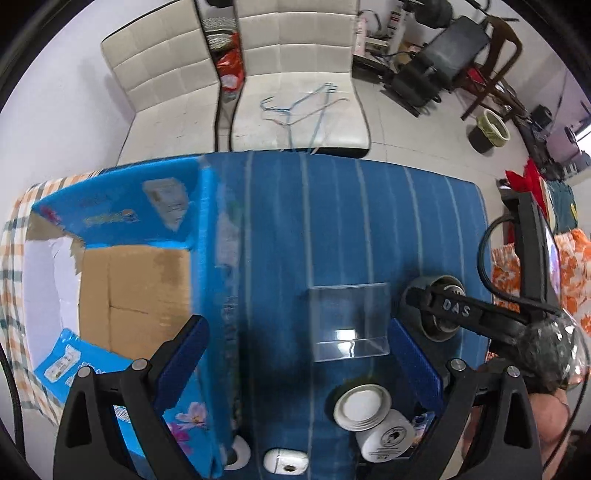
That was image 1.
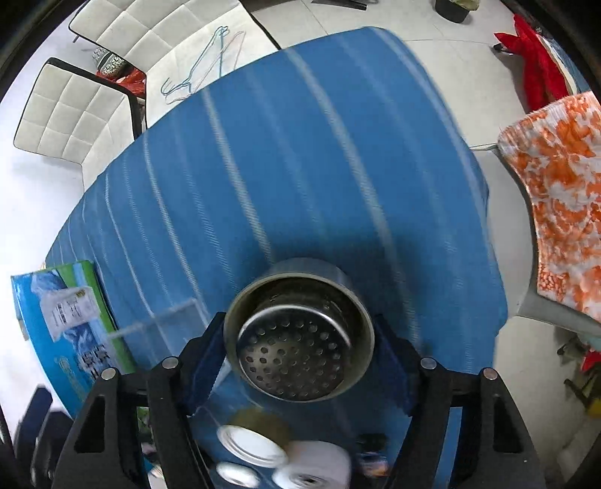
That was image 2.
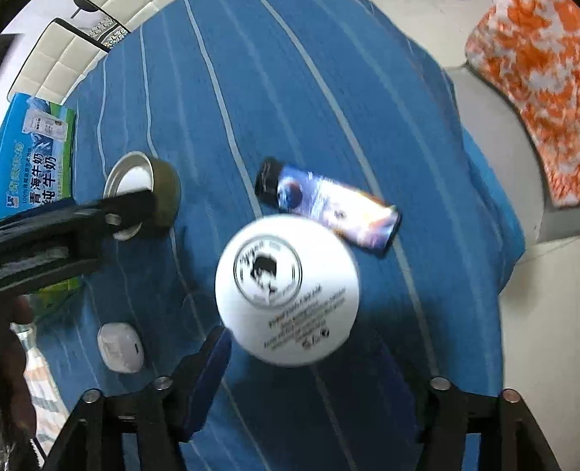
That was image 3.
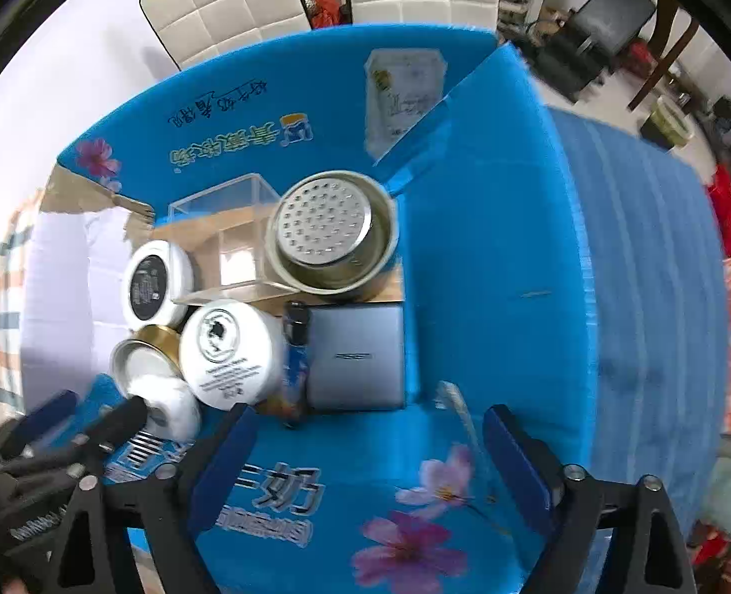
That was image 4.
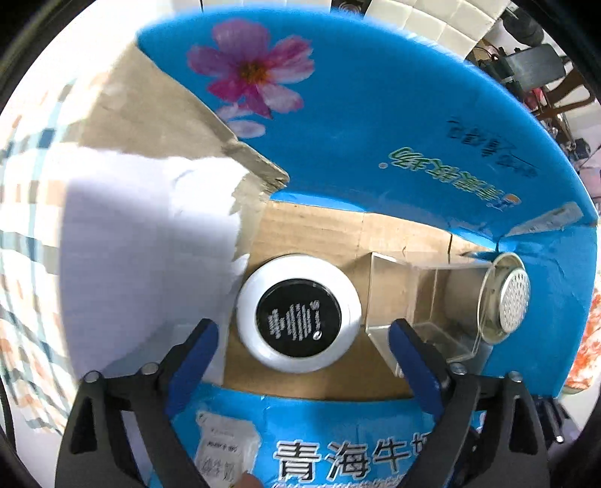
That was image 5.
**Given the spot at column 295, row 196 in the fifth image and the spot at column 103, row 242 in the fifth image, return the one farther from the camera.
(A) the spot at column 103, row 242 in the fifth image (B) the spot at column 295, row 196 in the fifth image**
(B)

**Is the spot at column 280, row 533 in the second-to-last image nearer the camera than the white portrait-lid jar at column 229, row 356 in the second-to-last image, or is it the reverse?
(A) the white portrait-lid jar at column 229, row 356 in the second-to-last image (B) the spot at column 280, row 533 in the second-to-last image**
(B)

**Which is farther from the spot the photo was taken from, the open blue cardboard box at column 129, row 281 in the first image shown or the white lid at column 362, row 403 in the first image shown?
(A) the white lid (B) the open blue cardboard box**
(B)

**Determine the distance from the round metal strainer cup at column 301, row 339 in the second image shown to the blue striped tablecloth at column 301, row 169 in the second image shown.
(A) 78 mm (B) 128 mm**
(A)

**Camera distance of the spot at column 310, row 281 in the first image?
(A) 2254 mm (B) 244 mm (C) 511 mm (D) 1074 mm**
(B)

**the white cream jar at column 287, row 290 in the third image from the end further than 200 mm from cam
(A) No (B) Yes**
(A)

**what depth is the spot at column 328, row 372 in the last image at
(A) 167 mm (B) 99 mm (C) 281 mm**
(A)

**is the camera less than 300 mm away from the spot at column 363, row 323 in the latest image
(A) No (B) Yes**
(B)

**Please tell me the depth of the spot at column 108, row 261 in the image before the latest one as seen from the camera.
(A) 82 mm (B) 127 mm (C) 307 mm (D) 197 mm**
(D)

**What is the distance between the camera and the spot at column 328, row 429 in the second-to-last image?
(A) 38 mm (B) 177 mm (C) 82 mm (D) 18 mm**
(B)

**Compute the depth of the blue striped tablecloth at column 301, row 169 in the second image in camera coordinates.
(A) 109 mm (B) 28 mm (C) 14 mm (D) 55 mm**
(A)

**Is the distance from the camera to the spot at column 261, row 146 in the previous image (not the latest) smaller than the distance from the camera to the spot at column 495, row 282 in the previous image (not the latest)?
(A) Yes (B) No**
(B)

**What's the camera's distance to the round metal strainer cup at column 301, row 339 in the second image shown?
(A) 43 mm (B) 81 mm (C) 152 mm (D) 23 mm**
(B)

